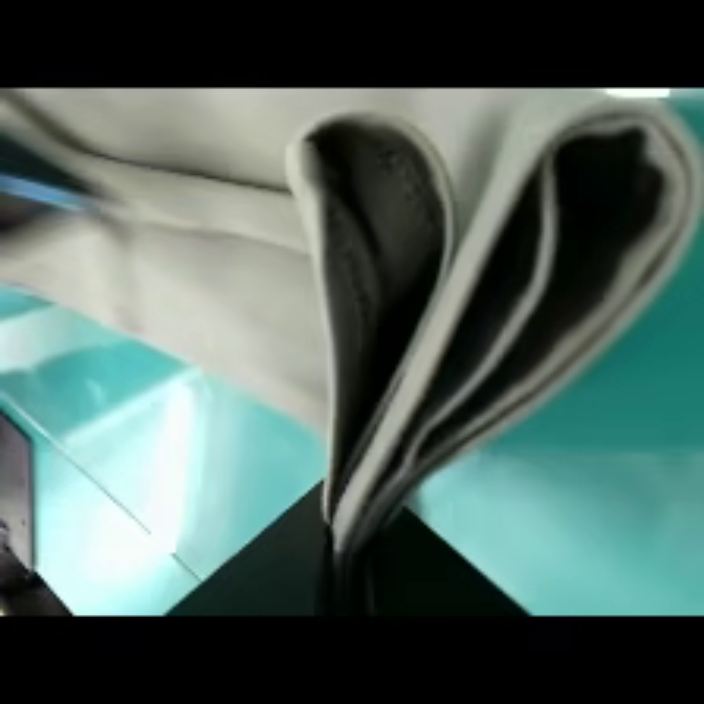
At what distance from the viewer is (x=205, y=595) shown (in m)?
0.113

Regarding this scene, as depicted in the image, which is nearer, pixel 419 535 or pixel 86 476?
pixel 419 535

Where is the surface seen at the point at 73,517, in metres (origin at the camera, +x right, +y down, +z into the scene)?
(-0.214, 0.116, 0.664)

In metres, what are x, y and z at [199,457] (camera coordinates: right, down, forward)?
(-0.071, 0.045, 0.485)

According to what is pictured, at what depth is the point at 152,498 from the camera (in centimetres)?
54.6

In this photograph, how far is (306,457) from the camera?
1.333 feet

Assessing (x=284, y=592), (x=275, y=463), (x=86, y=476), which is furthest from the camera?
(x=86, y=476)

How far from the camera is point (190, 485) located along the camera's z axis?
502 mm

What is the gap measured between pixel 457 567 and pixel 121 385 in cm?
44.3

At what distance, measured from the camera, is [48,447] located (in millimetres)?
661

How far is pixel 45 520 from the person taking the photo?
713 millimetres

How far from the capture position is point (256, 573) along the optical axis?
0.389 feet

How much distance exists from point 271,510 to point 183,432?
92mm

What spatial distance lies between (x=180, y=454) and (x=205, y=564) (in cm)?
8.1

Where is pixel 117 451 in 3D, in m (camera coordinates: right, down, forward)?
(-0.148, 0.047, 0.566)

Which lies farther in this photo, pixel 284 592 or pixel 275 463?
pixel 275 463

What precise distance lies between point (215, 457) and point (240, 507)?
3.7 centimetres

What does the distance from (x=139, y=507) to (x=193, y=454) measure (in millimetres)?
103

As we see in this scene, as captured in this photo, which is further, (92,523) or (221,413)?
(92,523)

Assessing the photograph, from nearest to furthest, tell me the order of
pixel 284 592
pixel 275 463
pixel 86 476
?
pixel 284 592
pixel 275 463
pixel 86 476

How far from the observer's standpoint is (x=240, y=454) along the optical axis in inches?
17.76

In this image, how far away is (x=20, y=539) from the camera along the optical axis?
2.532ft
